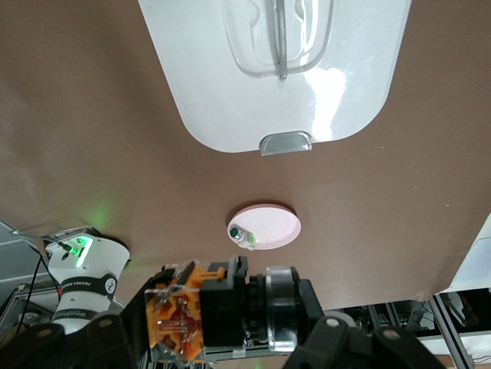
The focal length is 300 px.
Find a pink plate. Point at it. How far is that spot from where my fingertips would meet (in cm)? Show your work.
Where the fingertips would meet: pixel (229, 300), depth ≈ 16.4 cm
Pink plate: pixel (273, 224), depth ≈ 75.2 cm
Forward = object depth - fingertip depth = 75.2 - 16.4 = 58.8 cm
Right of the fingertips ≈ 7.5 cm
Down from the fingertips ≈ 3.1 cm
Straight-line distance = √(forward² + right² + down²) = √(58.8² + 7.5² + 3.1²) = 59.4 cm
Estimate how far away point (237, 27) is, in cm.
27.0
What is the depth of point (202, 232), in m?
0.784
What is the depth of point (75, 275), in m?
0.734
